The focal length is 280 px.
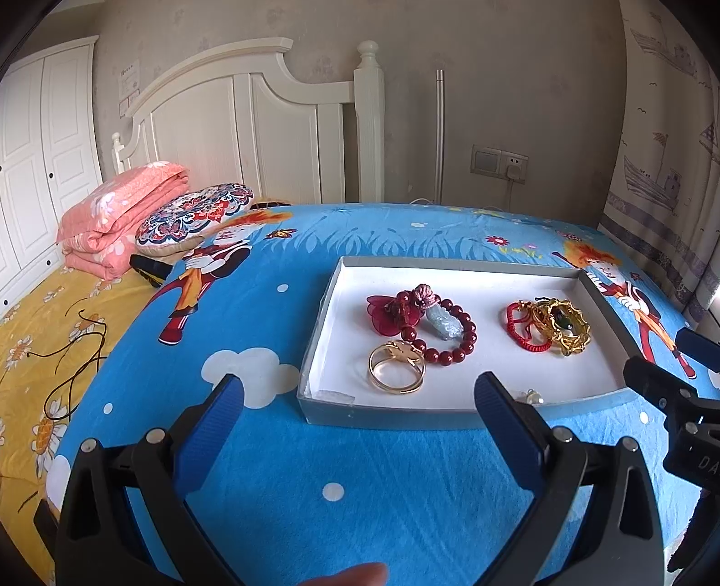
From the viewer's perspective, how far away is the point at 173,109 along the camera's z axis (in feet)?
2.62

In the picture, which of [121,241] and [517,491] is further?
[121,241]

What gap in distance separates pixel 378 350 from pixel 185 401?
0.16 meters

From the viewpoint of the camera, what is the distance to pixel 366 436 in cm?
16.5

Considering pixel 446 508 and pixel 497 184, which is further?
pixel 497 184

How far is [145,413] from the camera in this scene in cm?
16.5

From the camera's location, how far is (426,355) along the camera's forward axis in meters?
0.20

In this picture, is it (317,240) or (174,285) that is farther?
(317,240)

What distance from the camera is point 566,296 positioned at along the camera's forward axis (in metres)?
0.27

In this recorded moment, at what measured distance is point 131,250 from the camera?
705 millimetres

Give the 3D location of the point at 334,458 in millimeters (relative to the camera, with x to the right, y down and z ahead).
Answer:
(-16, 102, 153)

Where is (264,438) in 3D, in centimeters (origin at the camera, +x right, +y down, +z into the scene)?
(-6.4, 9.6, 16.2)

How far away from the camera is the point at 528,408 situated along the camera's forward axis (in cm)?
7.4

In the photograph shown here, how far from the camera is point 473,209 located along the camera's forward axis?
491 millimetres

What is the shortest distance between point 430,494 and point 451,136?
0.83m

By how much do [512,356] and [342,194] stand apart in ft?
2.52

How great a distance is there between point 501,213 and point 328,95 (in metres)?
0.59
